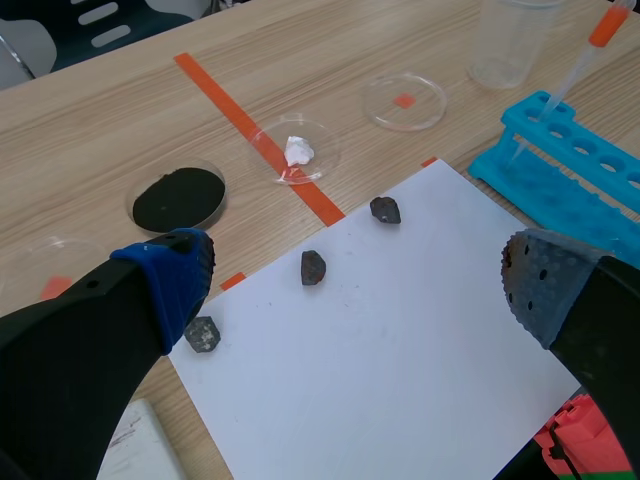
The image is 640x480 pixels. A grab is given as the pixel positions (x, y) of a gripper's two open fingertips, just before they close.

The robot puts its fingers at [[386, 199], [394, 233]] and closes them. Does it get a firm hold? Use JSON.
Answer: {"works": true}

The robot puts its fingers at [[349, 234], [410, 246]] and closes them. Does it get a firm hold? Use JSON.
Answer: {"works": false, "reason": "misses"}

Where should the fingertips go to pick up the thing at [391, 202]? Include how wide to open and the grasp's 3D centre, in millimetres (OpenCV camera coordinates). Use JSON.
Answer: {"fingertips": [[355, 211], [412, 221]], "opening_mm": 49, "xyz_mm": [52, -26, 338]}

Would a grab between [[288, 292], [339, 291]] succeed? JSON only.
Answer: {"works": false, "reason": "slips"}

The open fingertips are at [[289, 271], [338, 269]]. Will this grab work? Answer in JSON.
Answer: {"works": true}

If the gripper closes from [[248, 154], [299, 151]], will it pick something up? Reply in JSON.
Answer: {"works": false, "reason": "finger_hits_object"}

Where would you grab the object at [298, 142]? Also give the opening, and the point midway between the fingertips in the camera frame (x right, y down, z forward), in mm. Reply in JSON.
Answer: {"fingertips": [[274, 157], [323, 154]], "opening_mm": 47, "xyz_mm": [-24, -88, 380]}

